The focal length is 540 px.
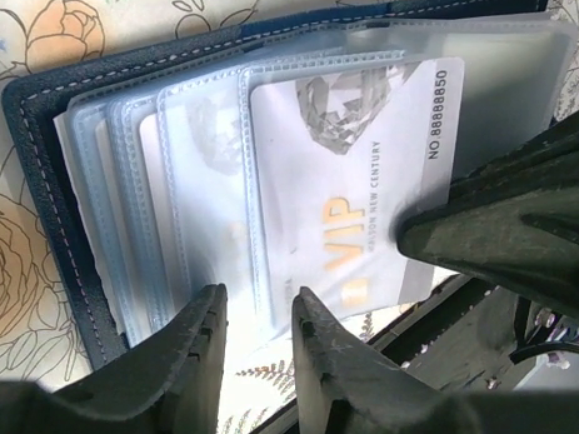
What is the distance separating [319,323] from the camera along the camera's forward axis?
0.111 metres

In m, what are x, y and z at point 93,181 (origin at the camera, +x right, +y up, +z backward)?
(-0.043, 0.008, -0.115)

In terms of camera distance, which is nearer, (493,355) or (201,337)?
(201,337)

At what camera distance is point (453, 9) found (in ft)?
0.517

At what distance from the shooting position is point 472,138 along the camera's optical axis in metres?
0.158

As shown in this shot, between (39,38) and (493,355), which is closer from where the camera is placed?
(39,38)

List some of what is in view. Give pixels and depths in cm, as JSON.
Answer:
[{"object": "top card", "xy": [355, 161], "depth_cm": 14.3}]

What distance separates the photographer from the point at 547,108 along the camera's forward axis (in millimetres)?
160

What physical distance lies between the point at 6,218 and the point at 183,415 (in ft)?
0.234

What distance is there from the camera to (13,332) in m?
0.127

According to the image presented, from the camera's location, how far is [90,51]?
11.7cm

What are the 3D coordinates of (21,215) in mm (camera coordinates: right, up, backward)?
(-61, 0, -119)

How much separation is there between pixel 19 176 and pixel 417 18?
11.1 centimetres

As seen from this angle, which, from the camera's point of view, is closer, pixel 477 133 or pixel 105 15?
pixel 105 15

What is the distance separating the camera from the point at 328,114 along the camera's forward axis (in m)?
0.134

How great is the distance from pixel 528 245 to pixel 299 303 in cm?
7.2

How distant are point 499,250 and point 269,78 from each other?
84 mm

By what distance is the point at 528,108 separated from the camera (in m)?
0.158
